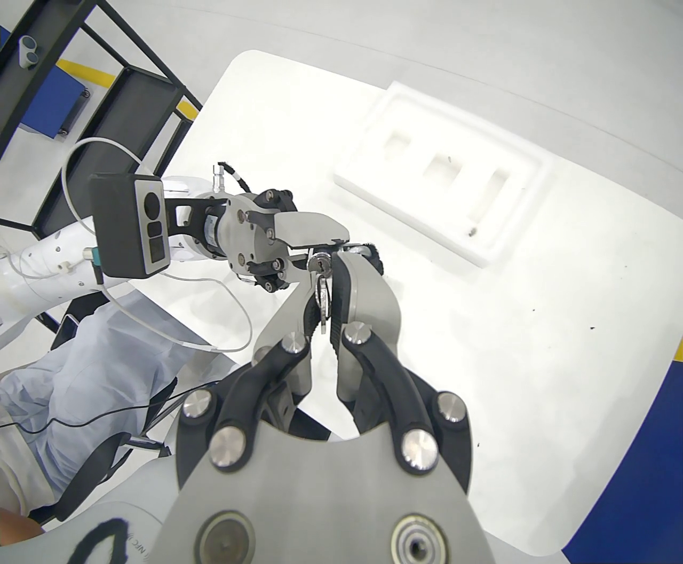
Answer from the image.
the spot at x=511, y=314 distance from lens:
399 millimeters.
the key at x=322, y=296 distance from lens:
116 millimeters.
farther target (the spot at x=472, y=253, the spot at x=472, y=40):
The spot at x=472, y=40.
